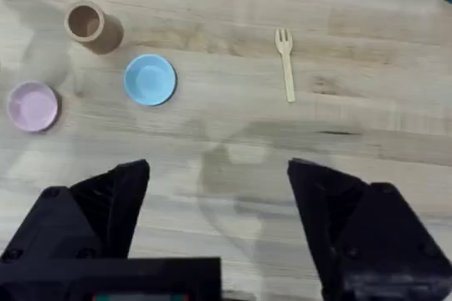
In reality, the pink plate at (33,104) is 77 mm wide.
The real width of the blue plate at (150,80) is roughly 80 mm.
